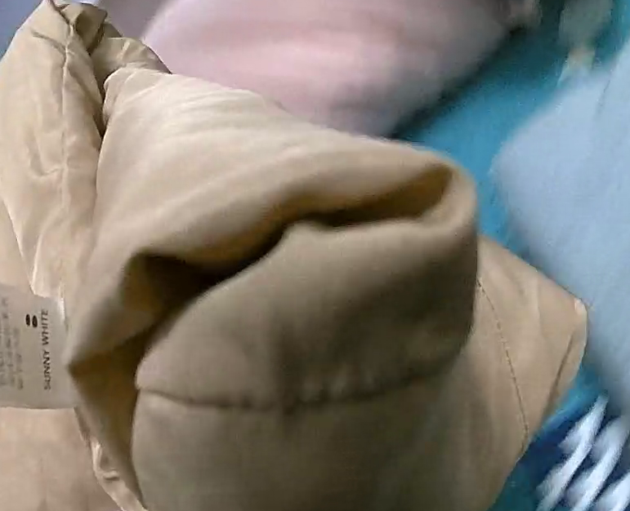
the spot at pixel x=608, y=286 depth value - 21.4 cm
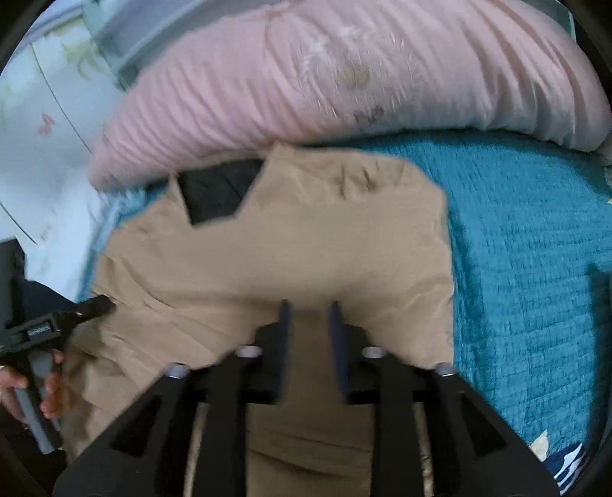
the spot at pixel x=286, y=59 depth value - 19.1 cm
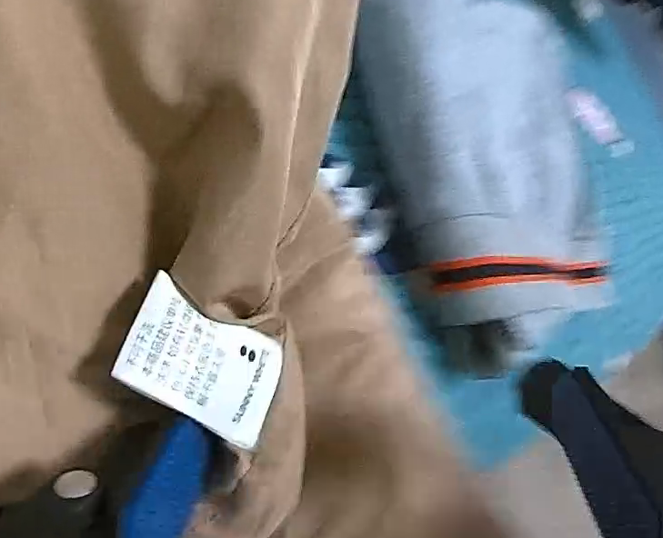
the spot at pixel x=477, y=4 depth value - 37.9 cm
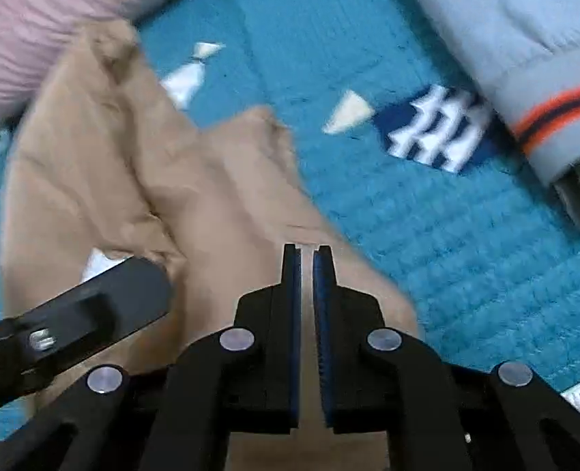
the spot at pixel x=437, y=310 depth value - 22.1 cm
